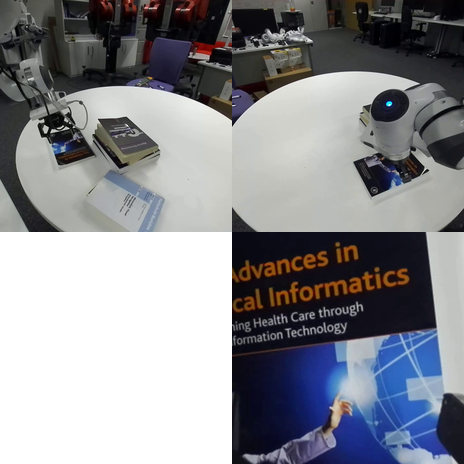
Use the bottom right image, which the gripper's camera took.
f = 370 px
**Question:** What's the z-distance of the dark paperback at x=297, y=296 from the camera? A rough figure will do. Tell me briefly.
**Answer:** Estimated at 202 mm.

**Question:** Say how far the dark paperback at x=297, y=296 is from the point at x=296, y=386. A rough figure will do. Tell me briefly.
**Answer:** 50 mm or so.

**Question:** How far into the scene is the point at x=307, y=367, counting from the camera? A rough figure will do. Answer in a sentence.
**Answer:** That's 202 mm.

**Question:** the point at x=296, y=386 further than 80 mm from cam
Answer yes or no.
**Answer:** Yes.

**Question:** What's the z-distance of the point at x=460, y=335 from the camera? A rough figure will do. Tell me briefly.
**Answer:** Looks like 212 mm.

**Question:** Measure the straight-line distance from the point at x=307, y=367 to the point at x=248, y=383. A rough figure will do. Tell me briefly.
**Answer:** Around 35 mm.

**Question:** What's the camera depth reading for the point at x=256, y=261? A rough figure will do. Answer in a sentence.
**Answer:** That's 203 mm.

